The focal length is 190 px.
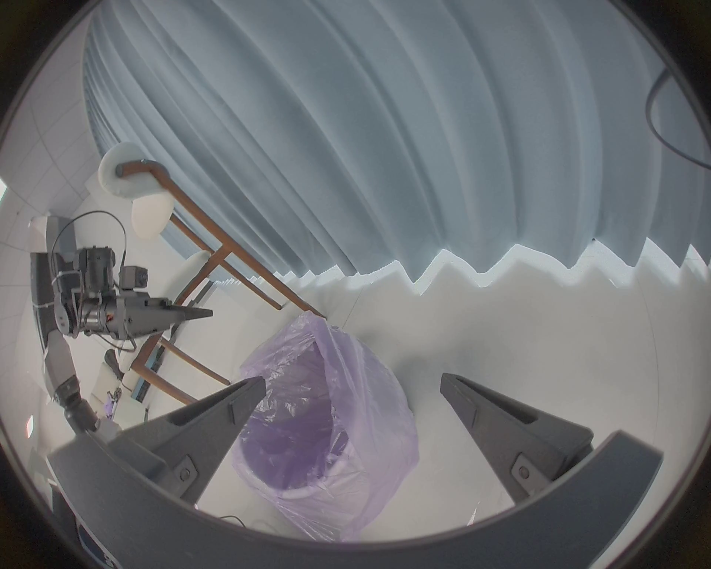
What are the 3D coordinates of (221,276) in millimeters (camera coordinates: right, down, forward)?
(-1727, -110, 2181)

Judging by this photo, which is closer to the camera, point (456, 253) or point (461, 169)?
point (461, 169)

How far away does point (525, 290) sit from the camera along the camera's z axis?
34.6 cm

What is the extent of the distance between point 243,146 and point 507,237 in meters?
0.70

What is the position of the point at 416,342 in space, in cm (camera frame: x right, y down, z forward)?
(14.7, 13.5, 43.0)

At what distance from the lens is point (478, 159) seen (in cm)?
26.0

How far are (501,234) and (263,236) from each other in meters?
0.83

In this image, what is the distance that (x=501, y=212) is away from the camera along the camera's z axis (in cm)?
33.4

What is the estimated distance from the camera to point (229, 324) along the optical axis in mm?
1192

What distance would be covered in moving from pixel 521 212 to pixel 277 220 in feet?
2.40

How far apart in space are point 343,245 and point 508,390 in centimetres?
54.9

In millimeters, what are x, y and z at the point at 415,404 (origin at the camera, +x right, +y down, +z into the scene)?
(123, 240, 335)

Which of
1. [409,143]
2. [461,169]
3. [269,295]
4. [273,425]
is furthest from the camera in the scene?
[269,295]

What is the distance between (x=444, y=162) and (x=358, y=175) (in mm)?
164

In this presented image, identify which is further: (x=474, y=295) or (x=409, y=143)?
(x=474, y=295)

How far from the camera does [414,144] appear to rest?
1.073 feet

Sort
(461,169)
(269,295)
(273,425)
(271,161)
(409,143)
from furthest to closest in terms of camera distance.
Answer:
(269,295)
(271,161)
(409,143)
(461,169)
(273,425)

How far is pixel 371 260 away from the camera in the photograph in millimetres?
619

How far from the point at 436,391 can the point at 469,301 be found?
224 millimetres

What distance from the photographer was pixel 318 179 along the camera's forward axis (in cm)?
44.9

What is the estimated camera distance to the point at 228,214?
0.77 m

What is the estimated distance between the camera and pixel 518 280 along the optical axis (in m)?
0.37
